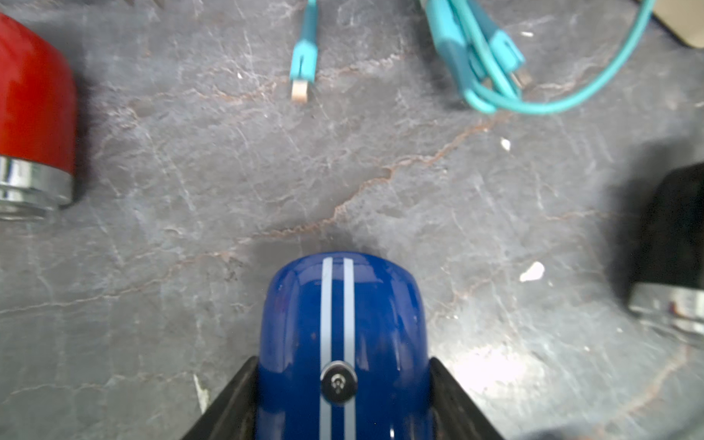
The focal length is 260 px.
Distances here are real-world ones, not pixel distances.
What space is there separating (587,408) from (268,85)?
0.617 ft

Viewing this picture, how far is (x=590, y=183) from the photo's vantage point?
119 mm

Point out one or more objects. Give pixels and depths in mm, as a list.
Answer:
- loose teal plug (302, 64): 114 mm

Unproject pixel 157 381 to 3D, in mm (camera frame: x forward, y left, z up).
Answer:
(100, 78, -60)

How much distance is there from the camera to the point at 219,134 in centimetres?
11.2

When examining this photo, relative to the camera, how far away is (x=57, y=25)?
0.11m

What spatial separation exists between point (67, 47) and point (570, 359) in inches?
10.05

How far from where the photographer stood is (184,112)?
0.11 m

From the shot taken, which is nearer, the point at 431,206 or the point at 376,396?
the point at 376,396

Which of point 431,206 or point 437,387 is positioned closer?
point 437,387

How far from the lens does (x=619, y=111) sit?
12.4 cm

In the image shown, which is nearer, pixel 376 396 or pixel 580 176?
pixel 376 396

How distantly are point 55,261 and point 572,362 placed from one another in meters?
0.22

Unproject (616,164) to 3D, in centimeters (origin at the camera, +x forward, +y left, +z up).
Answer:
(12.1, -12.0, 2.4)

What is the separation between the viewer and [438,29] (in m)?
0.10

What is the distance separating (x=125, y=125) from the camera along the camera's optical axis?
0.361 ft

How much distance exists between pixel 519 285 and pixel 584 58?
0.349 feet

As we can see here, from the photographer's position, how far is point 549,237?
115 millimetres
